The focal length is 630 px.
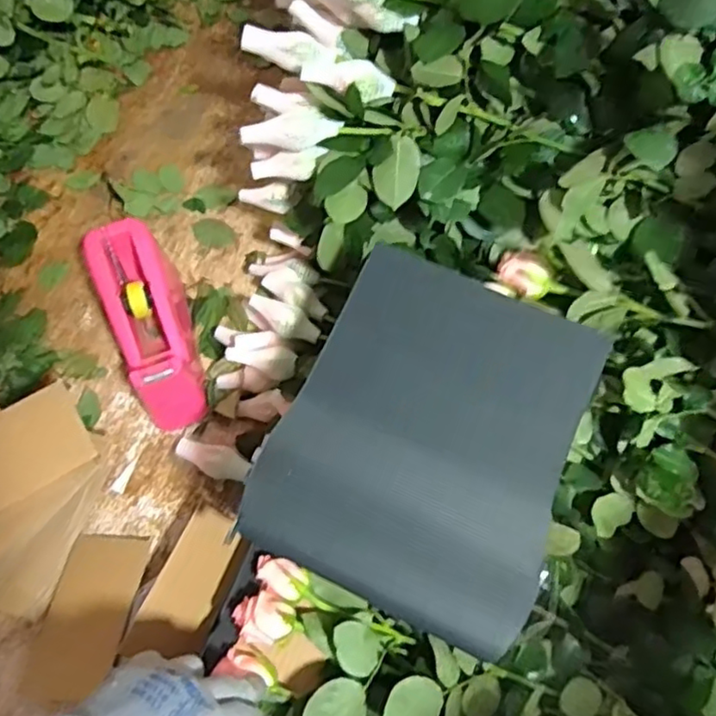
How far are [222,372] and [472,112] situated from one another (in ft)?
1.205

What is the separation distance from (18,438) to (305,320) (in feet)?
0.917

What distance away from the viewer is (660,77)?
499 mm

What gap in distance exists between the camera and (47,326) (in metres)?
0.694

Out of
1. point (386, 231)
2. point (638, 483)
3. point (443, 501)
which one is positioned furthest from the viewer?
point (386, 231)

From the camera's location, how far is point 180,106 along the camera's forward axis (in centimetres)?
84.0

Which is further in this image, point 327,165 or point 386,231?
point 386,231

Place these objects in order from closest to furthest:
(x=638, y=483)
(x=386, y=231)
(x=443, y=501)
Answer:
1. (x=443, y=501)
2. (x=638, y=483)
3. (x=386, y=231)

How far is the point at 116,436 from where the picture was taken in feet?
2.182

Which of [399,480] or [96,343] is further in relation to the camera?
[96,343]

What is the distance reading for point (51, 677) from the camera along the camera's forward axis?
57.9cm

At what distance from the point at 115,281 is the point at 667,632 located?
0.605m

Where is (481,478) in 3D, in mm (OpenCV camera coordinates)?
(93, 91, 486)

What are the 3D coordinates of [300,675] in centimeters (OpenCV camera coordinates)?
(-4.9, 26.4, 54.2)

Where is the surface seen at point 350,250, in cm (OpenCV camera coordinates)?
(-0.8, -11.3, 65.9)

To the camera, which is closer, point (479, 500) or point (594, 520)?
point (479, 500)

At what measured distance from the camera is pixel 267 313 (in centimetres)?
65.1

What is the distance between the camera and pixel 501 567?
44.8cm

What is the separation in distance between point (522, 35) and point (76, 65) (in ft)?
1.890

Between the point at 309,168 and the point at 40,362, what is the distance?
362 mm

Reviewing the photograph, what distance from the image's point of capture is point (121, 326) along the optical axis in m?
0.628

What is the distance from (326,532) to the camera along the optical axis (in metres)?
0.457

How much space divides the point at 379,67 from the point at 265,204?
0.193 meters
